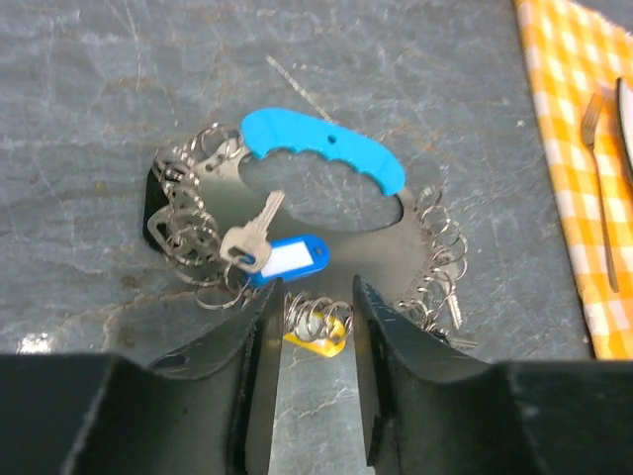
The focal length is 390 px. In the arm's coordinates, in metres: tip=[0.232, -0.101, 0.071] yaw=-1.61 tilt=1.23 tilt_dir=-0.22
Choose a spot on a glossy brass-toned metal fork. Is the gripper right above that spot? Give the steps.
Glossy brass-toned metal fork: at (591, 114)
Going straight down, the gripper lands at: (263, 308)
Offset right in the picture ≈ 0.362 m
Offset up in the picture ≈ 0.231 m
Picture right, in the arm's axes = (cos(yaw), sin(yaw)) = (cos(-1.61), sin(-1.61)) = (-0.039, -0.999)
Picture up, in the arm's axes = (-sin(yaw), cos(yaw)) = (0.999, -0.039)
Move = offset right × picture right + offset up × picture up = 0.362 × (-0.039, -0.999) + 0.231 × (0.999, -0.039) = (0.217, -0.371) m
New position = tip + move = (0.232, -0.101) + (0.217, -0.371) = (0.449, -0.472) m
Length of the move = √(0.217² + (-0.371)²) = 0.430 m
Lined up (within 0.02 m)? 0.430 ≥ 0.02, so no
